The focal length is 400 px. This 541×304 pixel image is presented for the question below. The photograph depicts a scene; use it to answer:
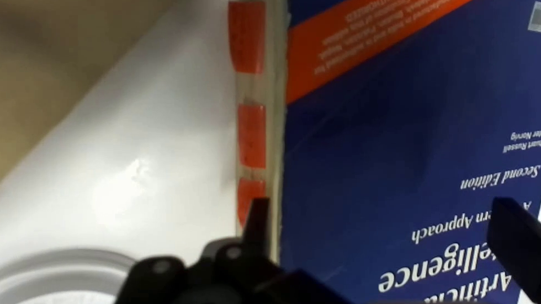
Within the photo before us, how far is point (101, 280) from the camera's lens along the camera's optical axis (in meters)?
0.171

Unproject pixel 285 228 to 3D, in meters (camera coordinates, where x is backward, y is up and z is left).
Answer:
(-0.165, -0.031, -0.006)

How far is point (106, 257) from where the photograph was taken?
17.6cm

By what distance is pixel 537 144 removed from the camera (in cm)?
21.8

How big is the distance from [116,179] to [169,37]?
0.061m

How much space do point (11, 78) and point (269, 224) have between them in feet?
0.291

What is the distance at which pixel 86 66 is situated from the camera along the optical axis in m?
0.107

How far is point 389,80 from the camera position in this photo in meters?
0.164

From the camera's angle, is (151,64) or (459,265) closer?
(151,64)

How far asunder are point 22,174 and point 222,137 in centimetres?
7.6

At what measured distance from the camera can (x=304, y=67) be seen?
0.479 ft

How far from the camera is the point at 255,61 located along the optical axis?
152 mm

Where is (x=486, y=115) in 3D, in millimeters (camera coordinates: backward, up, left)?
(-195, 18, -107)

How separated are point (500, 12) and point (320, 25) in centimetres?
9.5

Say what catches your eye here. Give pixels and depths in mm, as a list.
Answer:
- book (414, 132): 179 mm

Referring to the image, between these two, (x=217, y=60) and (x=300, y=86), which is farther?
(x=217, y=60)

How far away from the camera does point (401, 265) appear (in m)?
0.201

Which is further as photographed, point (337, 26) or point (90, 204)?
point (90, 204)
